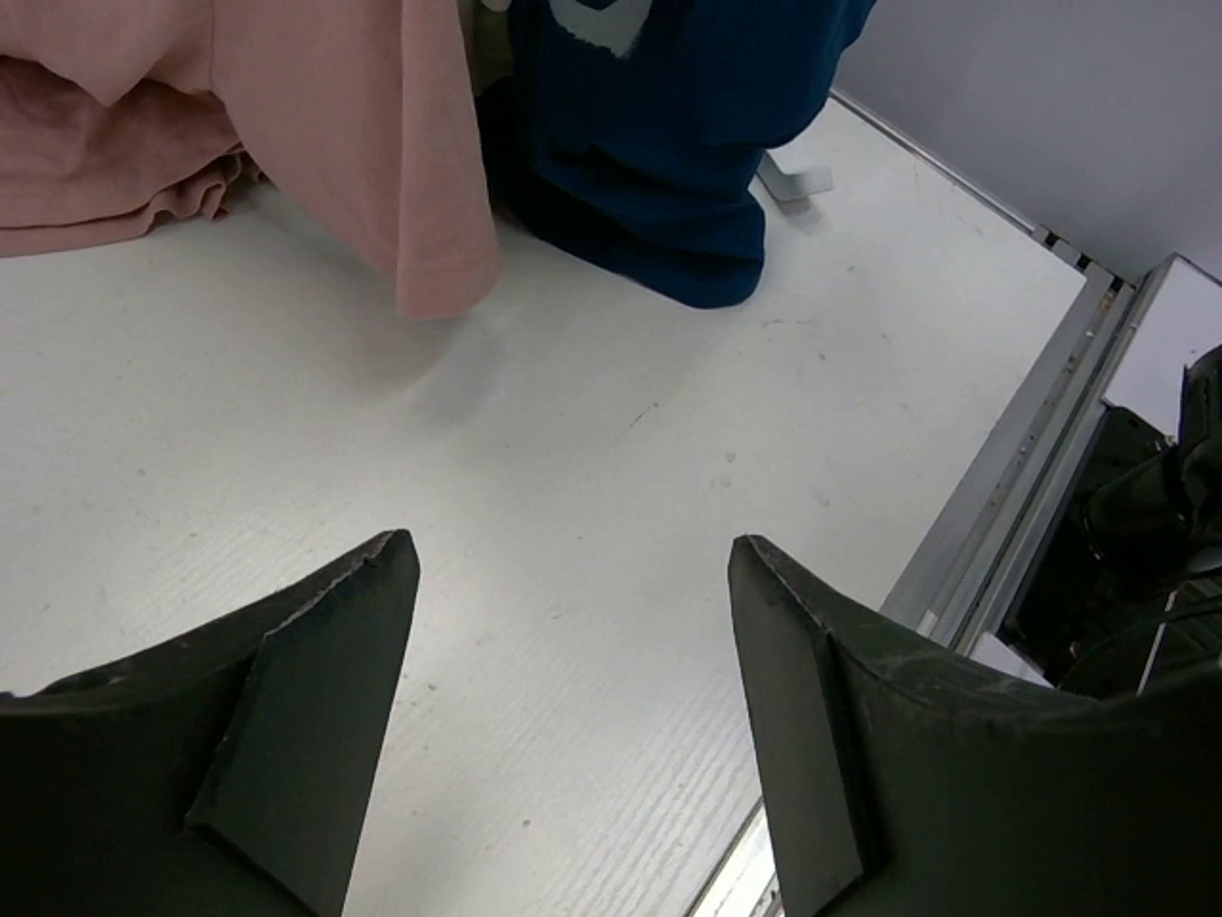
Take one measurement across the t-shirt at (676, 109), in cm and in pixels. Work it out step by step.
Real size ≈ 13.9 cm
Edges: (509, 40), (770, 148)
Apparent size = √((770 - 509)² + (148 - 40)²) = 282 px
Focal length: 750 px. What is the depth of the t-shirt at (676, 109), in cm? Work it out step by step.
Depth = focal length · real size / apparent size = 750 · 13.9 / 282 = 37.0 cm
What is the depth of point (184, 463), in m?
0.330
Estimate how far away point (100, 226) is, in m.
0.377
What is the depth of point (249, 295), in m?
0.377
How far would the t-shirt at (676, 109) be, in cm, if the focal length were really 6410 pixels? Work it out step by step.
Depth = focal length · real size / apparent size = 6410 · 13.9 / 282 = 316.0 cm
